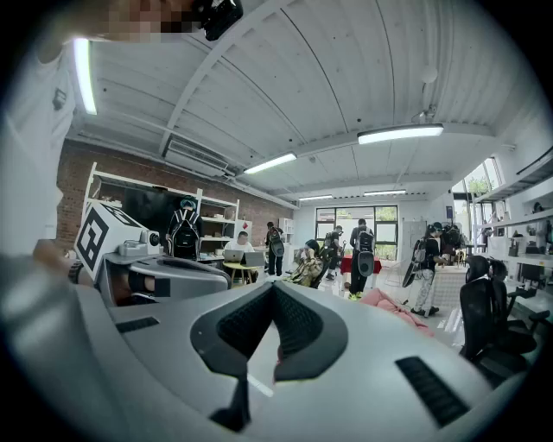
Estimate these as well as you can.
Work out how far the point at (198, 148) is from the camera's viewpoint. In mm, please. Close to 2252 mm.
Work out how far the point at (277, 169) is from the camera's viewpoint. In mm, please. Close to 3444 mm.
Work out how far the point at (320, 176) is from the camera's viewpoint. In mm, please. Close to 3632 mm.
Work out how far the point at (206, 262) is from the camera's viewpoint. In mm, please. Close to 2696 mm.
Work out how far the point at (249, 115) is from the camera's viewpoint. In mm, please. Close to 1658 mm.
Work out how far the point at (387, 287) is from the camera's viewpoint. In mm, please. Close to 2637 mm.
